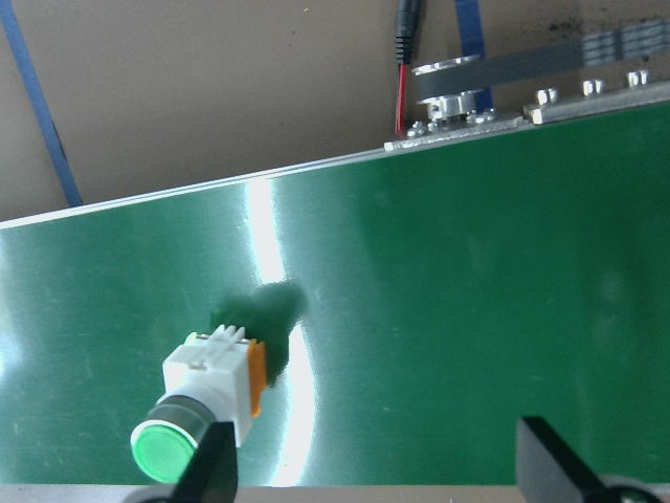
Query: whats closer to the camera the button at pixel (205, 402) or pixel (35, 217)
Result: The button at pixel (205, 402)
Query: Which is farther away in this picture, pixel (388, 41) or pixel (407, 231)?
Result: Pixel (388, 41)
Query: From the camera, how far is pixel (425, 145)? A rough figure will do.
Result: 177 millimeters
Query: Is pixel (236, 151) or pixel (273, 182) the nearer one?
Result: Pixel (273, 182)
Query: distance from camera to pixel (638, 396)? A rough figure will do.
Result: 185 millimeters
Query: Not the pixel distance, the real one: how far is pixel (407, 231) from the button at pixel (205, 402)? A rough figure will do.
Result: 106 millimeters
